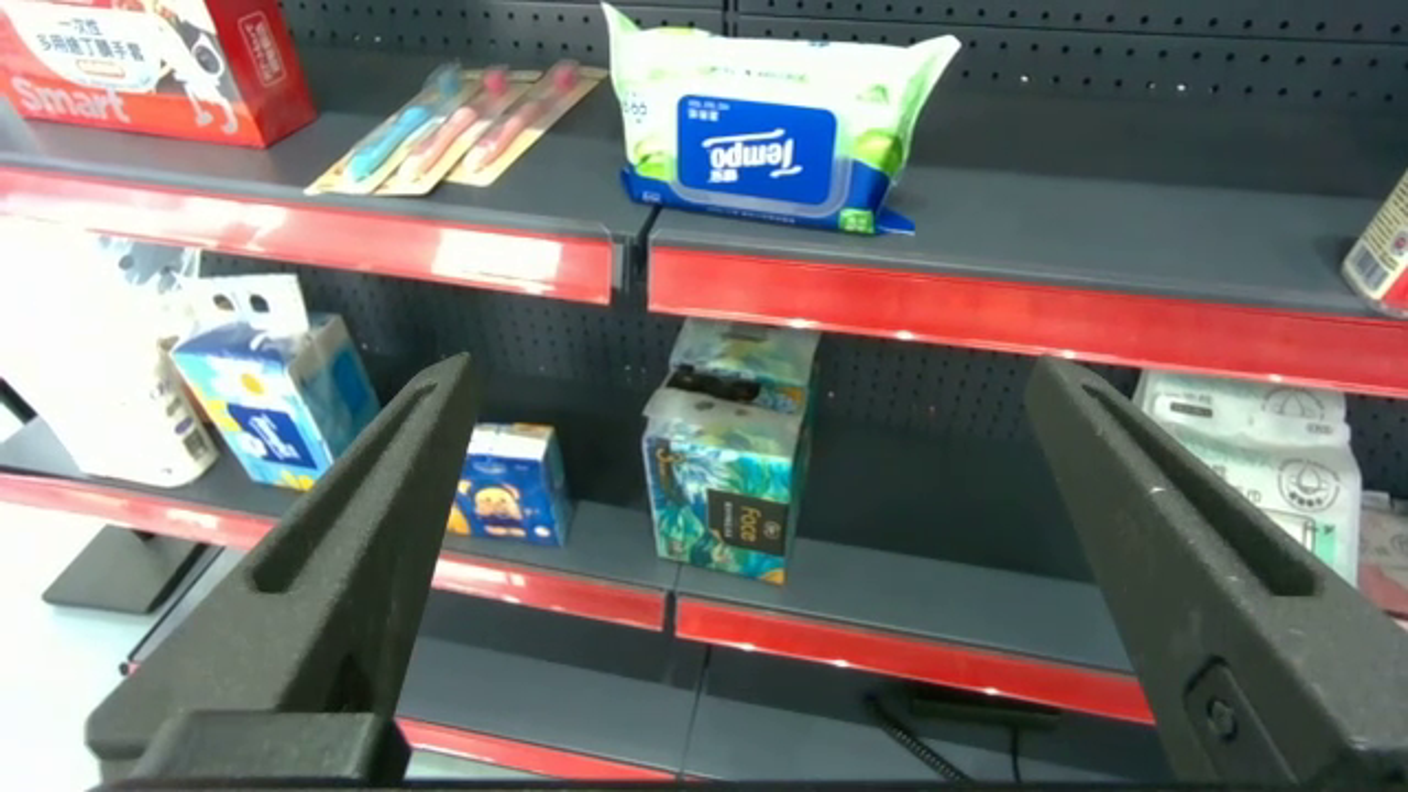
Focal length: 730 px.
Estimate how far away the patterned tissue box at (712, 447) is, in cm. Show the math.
Actual span: about 13.5 cm
Endpoints: (644, 439), (803, 459)
Apparent span = sqrt((803 - 644)^2 + (459 - 439)^2) = 160 px
Depth = focal length * actual span / apparent span = 730 * 13.5 / 160 = 61.6 cm
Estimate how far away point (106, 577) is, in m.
1.32
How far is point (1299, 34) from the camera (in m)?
0.56
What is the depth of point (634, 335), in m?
0.86
